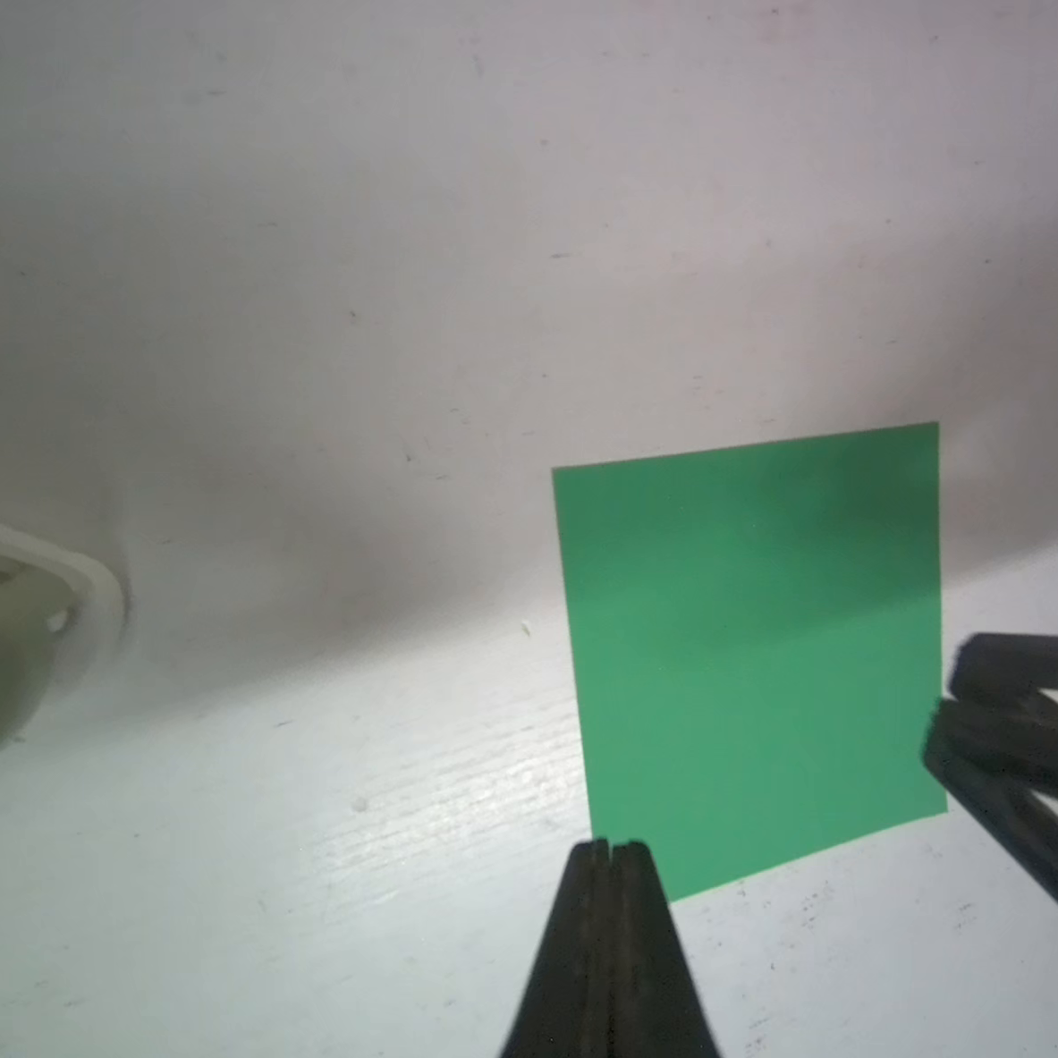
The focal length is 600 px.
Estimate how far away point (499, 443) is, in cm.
14.3
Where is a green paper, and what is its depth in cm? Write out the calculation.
Location: (749, 564)
Edge pixels: (744, 447), (790, 859)
Apparent size = √((790 - 744)² + (859 - 447)²) = 415 px
Physical size ≈ 11.8 cm
Depth = focal length × physical size / apparent size = 600 × 11.8 / 415 = 17.1 cm
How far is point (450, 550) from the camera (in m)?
0.143
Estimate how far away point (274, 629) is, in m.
0.134
